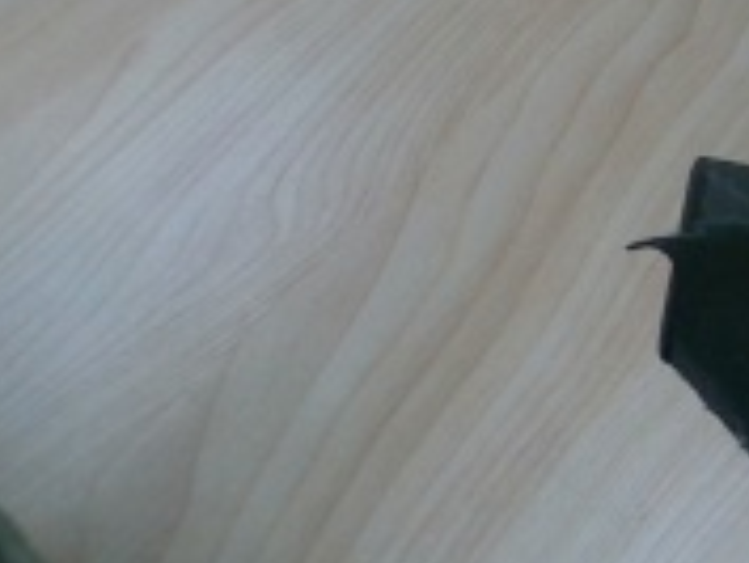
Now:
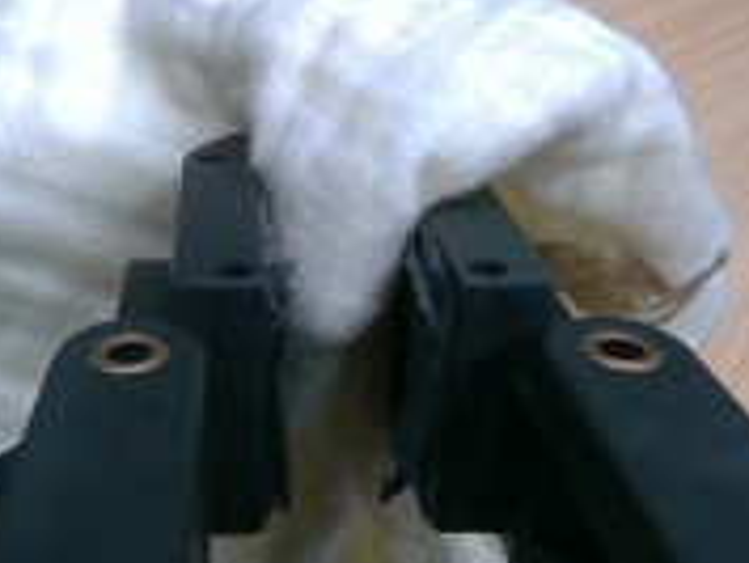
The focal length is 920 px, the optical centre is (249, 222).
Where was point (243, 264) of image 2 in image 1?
on the gripper
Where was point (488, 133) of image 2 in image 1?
out of view
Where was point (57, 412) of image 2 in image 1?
on the gripper
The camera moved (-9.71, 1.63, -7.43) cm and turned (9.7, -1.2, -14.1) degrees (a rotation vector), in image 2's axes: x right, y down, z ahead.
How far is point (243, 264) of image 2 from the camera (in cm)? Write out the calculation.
Same point in image 1: it moves with the camera, so can't triangulate
Depth by eye ≈ 8.4 cm
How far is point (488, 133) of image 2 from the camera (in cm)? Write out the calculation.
Same point in image 1: out of view, so can't triangulate
Depth by eye ≈ 9.7 cm
